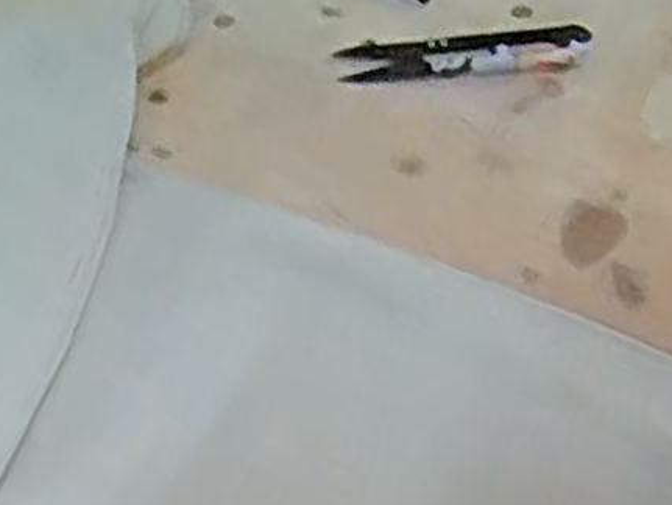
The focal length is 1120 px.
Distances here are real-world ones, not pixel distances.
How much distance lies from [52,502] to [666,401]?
0.191 metres

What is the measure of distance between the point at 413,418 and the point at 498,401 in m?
0.028

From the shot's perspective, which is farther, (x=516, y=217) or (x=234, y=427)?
(x=516, y=217)

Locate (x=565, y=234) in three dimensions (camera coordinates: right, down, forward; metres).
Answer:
(0.082, -0.006, 0.399)

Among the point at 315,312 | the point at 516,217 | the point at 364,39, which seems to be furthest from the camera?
the point at 364,39

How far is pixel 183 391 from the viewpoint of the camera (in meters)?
0.333

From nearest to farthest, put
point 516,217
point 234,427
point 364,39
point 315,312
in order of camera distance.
point 234,427, point 315,312, point 516,217, point 364,39

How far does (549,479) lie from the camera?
1.080 feet

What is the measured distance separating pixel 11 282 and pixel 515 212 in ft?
0.581

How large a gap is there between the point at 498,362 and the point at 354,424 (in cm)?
5.4

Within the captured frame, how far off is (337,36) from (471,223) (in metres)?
0.109

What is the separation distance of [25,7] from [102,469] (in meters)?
0.218

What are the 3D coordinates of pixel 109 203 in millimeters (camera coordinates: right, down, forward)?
(-76, -16, 373)

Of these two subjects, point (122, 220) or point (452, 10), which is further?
point (452, 10)

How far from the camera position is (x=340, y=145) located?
418 millimetres

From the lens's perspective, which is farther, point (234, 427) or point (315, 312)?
point (315, 312)

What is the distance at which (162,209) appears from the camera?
1.254ft

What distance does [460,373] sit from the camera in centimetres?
35.5

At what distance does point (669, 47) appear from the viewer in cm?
46.7

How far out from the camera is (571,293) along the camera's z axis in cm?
38.2

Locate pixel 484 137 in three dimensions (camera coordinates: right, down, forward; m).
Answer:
(0.056, -0.043, 0.424)

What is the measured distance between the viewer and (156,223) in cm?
37.5

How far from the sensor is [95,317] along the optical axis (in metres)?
0.339
